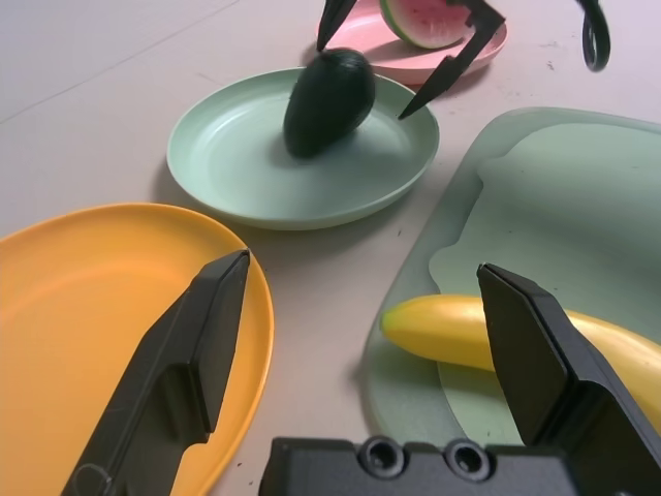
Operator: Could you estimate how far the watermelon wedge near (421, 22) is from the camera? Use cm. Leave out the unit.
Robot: 40.6
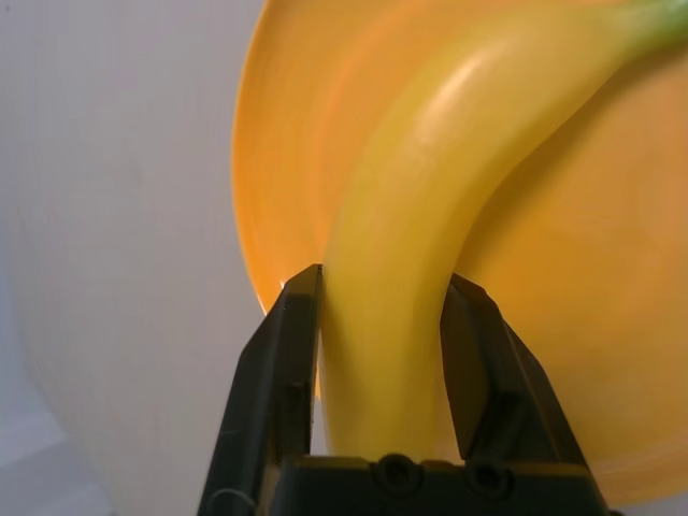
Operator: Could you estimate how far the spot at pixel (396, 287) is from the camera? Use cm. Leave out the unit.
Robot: 10.2
